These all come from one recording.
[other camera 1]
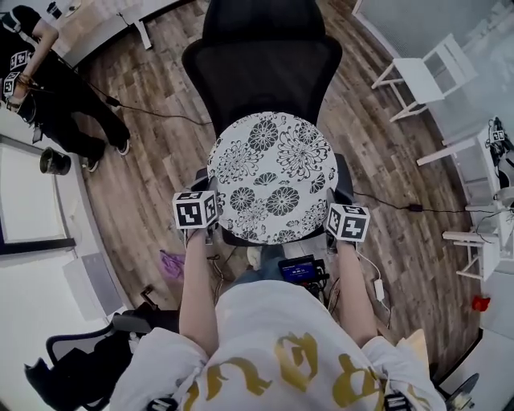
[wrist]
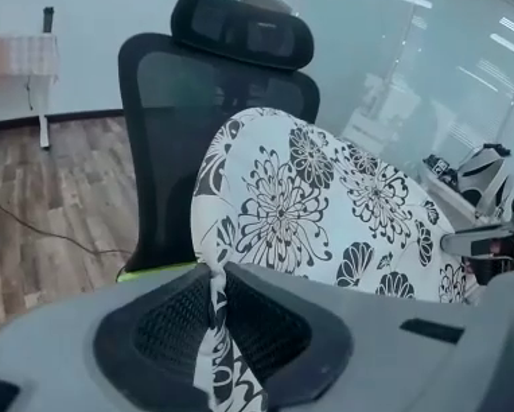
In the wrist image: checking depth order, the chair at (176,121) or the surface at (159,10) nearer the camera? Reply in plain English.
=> The chair at (176,121) is closer.
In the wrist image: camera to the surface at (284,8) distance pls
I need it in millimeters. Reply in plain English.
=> Roughly 1777 millimeters.
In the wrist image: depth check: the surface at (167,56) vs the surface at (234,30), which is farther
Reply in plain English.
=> Probably the surface at (234,30).
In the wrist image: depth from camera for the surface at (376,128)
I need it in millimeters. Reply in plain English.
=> Around 1464 millimeters.
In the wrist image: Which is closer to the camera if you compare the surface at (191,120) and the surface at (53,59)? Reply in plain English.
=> The surface at (191,120) is in front.
